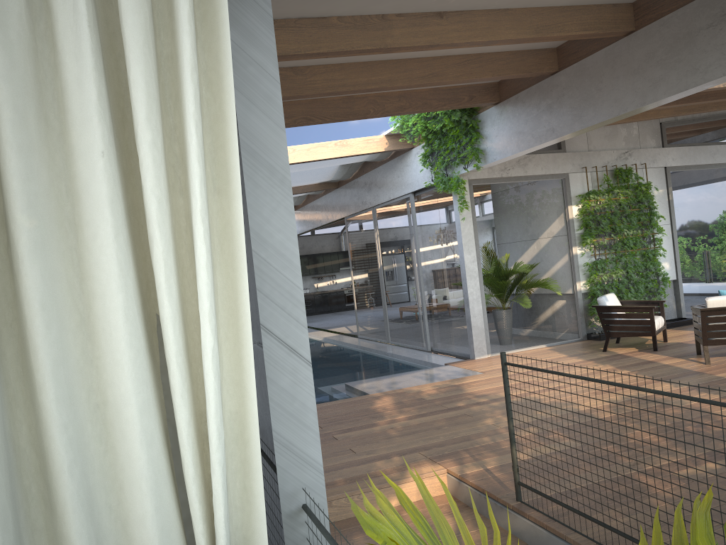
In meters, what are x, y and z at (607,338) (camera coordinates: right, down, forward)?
(3.37, 0.91, 8.64)

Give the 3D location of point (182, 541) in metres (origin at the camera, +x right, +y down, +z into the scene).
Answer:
(-0.47, 0.70, 1.63)

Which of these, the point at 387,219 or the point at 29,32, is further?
the point at 387,219

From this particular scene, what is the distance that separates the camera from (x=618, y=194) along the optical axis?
10.1 metres

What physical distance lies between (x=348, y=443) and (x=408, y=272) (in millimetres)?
5959

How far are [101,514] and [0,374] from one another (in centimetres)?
42

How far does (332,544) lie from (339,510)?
291 cm

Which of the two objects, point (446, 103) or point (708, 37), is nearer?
point (708, 37)

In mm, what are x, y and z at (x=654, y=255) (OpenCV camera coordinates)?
(4780, -273, 10301)

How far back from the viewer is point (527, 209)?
31.8 ft

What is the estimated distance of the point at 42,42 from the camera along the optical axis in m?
1.54

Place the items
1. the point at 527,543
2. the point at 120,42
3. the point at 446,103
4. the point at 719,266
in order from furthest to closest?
the point at 719,266, the point at 446,103, the point at 527,543, the point at 120,42

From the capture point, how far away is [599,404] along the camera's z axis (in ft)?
19.4

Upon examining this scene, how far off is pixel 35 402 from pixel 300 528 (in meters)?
0.81

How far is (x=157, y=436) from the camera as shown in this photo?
1.58 metres

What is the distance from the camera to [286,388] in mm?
1818

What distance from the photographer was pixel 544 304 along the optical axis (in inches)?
384

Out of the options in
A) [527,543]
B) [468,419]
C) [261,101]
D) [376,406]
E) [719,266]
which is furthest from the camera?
[719,266]

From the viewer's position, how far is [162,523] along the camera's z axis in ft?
5.14

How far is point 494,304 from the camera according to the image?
31.0 ft

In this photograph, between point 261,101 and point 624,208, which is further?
point 624,208

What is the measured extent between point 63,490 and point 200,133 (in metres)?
0.91

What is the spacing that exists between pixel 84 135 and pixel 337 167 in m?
11.3
